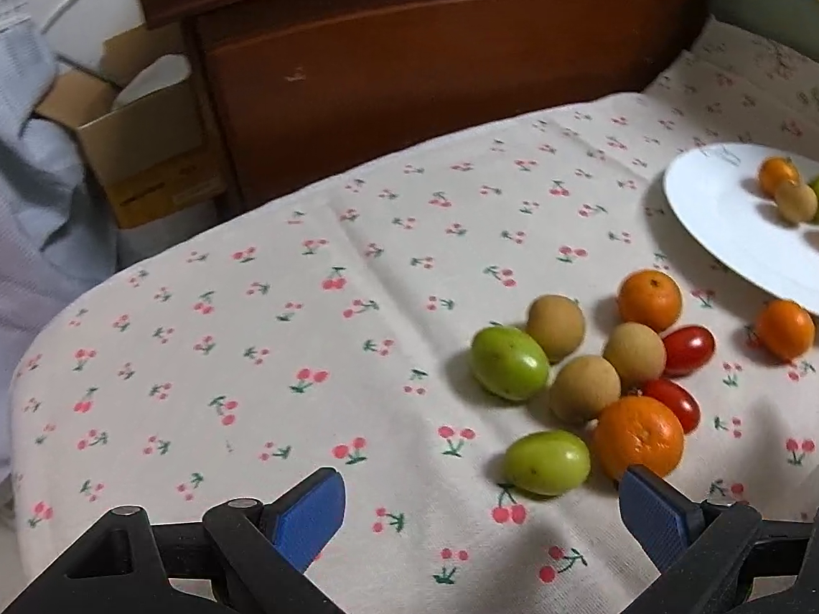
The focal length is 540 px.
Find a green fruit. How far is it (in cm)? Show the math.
Location: (548, 460)
Opposite edges: (504, 463), (590, 463)
Size in pixels = 590 - 504 = 86 px
Actual size ≈ 3.1 cm
Distance from the camera = focal length · actual size / size in pixels = 540 · 3.1 / 86 = 19.5 cm
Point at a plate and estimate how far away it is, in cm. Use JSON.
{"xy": [712, 192], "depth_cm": 32.8}
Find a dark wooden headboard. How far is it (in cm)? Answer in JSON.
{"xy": [337, 52], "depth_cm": 33.8}
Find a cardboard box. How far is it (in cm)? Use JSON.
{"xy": [153, 159], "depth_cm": 43.3}
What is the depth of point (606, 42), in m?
0.414
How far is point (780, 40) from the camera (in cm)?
36.5
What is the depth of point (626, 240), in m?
0.301
